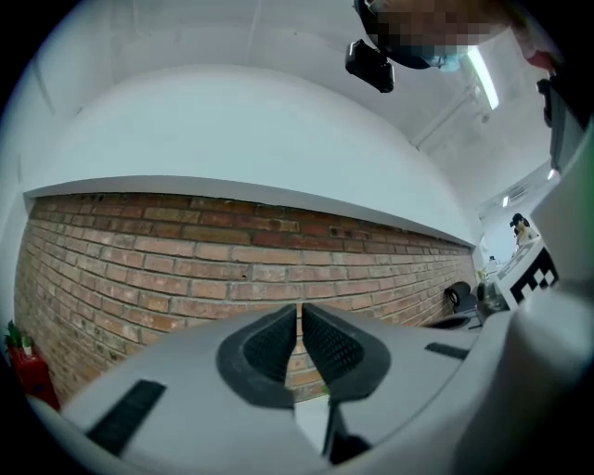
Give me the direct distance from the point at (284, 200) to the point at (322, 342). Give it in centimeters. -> Around 41.7 centimeters.
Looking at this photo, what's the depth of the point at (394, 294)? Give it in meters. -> 0.558 meters, roughly.
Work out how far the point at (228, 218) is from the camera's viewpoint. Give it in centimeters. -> It's about 44.6 centimeters away.
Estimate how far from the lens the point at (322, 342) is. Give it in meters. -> 0.081 meters.
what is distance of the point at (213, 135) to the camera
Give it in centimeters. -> I'd estimate 37.9 centimeters.
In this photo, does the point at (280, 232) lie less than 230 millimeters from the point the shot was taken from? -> No.
